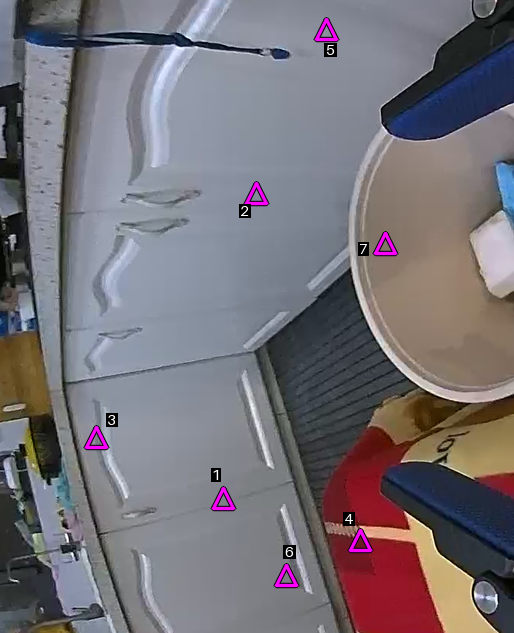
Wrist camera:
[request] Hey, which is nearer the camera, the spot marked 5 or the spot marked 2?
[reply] The spot marked 5.
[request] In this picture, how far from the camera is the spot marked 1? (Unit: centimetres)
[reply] ~138.2 cm.
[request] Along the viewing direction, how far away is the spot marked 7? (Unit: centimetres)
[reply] ~49.5 cm.
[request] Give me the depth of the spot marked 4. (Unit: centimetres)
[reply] ~41.8 cm.
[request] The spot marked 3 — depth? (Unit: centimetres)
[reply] ~131.5 cm.
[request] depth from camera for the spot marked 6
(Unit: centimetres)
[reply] ~135.0 cm.
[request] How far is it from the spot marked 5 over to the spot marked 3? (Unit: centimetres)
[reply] ~123.6 cm.
